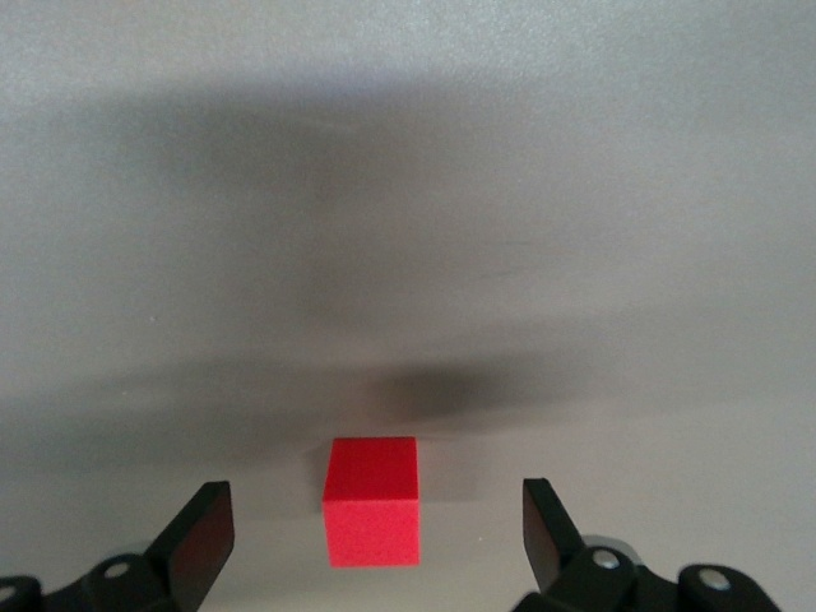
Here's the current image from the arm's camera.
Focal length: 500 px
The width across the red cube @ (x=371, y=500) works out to 0.034 m.
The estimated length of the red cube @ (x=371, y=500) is 0.048 m.
